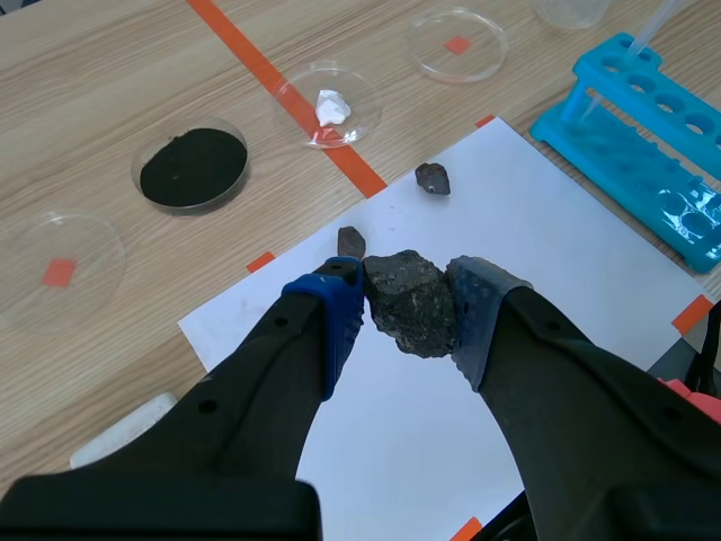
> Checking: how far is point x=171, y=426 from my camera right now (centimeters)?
7.2 centimeters.
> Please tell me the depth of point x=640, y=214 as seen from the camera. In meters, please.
0.309 meters.
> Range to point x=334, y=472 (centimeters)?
24.8 centimeters.
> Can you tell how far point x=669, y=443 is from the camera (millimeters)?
66 millimeters.
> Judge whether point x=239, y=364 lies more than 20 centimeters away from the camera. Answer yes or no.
No.
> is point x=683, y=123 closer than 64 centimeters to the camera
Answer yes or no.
Yes.
